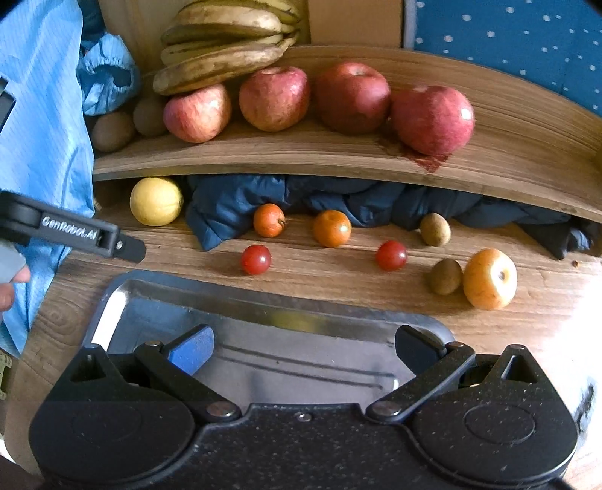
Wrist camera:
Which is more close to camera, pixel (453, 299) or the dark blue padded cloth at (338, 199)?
Pixel (453, 299).
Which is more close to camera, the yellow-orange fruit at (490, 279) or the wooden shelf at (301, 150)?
The yellow-orange fruit.
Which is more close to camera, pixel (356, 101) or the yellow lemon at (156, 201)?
Pixel (356, 101).
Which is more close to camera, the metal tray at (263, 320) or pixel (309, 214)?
The metal tray at (263, 320).
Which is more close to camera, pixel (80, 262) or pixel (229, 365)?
Pixel (229, 365).
